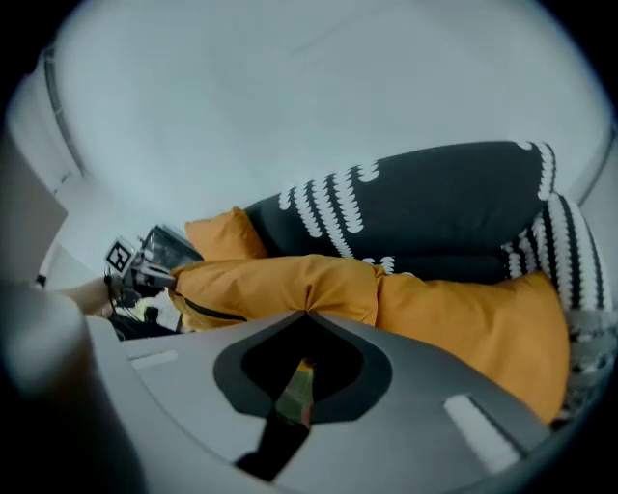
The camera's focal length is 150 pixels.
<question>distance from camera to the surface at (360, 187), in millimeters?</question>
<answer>The distance between the lens and the surface at (360, 187) is 319 millimeters.</answer>
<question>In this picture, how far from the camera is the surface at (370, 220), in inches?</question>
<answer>From the lens, the surface at (370, 220) is about 14.1 inches away.</answer>
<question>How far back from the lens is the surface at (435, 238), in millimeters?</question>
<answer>Along the camera's viewing axis, the surface at (435, 238) is 316 millimeters out.</answer>
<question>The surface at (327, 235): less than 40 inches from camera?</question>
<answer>Yep.</answer>
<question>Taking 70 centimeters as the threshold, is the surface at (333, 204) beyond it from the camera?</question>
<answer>Nope.</answer>
